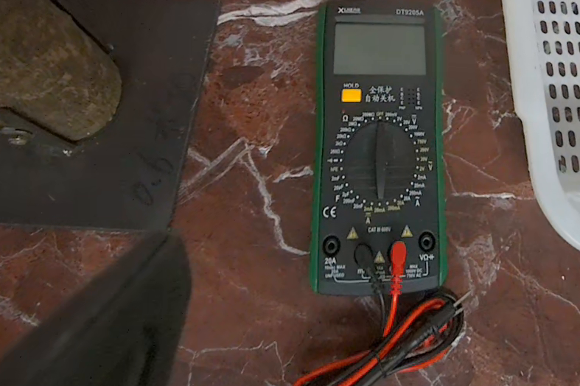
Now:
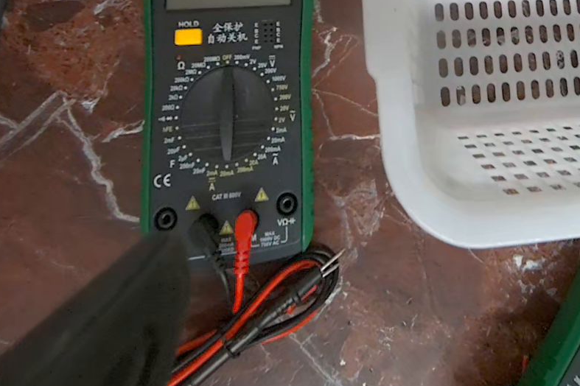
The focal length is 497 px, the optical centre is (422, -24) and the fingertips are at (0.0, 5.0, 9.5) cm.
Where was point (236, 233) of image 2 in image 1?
[390, 261]
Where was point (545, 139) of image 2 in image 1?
out of view
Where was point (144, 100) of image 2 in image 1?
[314, 145]
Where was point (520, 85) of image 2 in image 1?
out of view
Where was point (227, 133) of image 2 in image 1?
[381, 176]
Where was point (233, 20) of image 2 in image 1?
[384, 84]
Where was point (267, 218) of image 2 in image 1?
[412, 252]
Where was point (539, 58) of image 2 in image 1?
out of view
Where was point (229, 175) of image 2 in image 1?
[381, 212]
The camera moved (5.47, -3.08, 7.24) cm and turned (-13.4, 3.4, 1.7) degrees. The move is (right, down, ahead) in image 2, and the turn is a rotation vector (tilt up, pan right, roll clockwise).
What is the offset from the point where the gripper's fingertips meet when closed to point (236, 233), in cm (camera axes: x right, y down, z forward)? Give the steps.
In image 1: (390, 261)
Lens distortion: small
Without the rotation = (390, 261) rotated by (13.4, -3.4, -1.7) degrees = (371, 125)
Disparity in x = 371 − 236 = 135 px
Pixels from centre = 371 − 422 = -51 px
Depth = (focal length × move right − pixels from centre × move ahead) ÷ disparity = (497 × 5.47 − (-51) × 7.24) ÷ 135 = (2718.59 − (-369.24)) ÷ 135 = 3087.83 ÷ 135 = 22.9 cm
Right of the camera ≈ -8.6 cm
Down from the camera ≈ 11.1 cm
Offset = (right, down, depth) − fingertips = (-8.6, 11.1, 22.9) − (0.0, 5.0, 9.5) = (-8.6, 6.1, 13.4) cm
Between the fingers? no
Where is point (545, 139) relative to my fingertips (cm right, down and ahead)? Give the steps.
In image 1: out of view, so can't triangulate
Depth by eye ≈ 27.3 cm
Right of the camera ≈ 6.7 cm
Down from the camera ≈ 8.4 cm
Offset = (right, down, depth) − fingertips = (6.7, 8.4, 27.3) − (0.0, 5.0, 9.5) = (6.7, 3.4, 17.8) cm
Between the fingers? no
